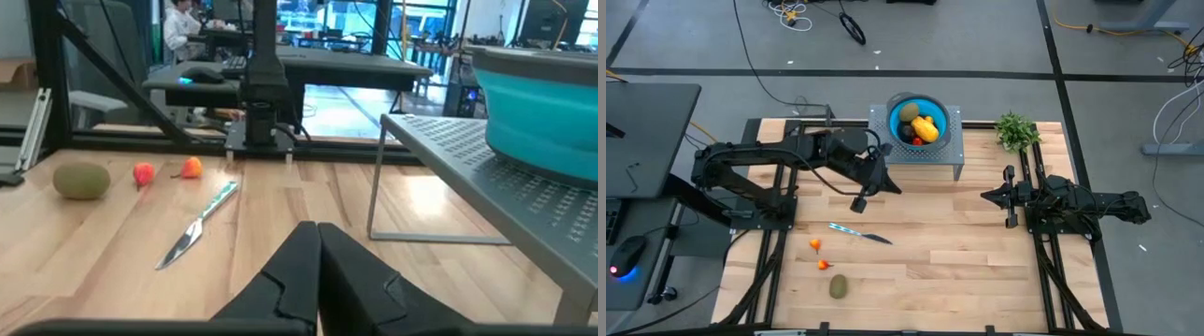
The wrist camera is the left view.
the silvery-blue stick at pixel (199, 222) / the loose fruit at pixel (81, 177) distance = 6.7 inches
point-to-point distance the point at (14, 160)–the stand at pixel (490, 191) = 28.5 inches
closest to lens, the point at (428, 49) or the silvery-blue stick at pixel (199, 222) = the silvery-blue stick at pixel (199, 222)
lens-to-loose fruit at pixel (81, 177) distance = 20.7 inches
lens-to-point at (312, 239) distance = 3.6 inches
